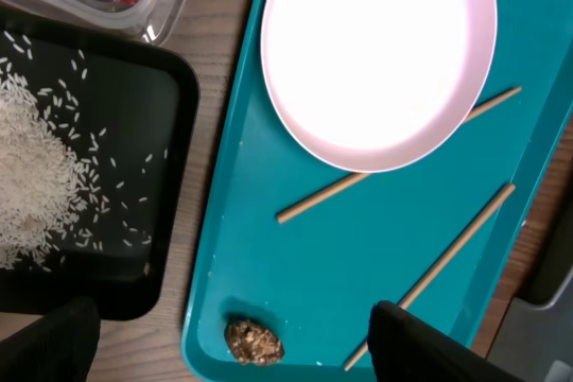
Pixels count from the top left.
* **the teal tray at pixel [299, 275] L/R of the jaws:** Right.
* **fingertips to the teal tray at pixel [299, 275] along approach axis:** 6.9 inches.
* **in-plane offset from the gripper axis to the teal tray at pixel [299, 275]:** Right 2.3 inches and down 5.2 inches.
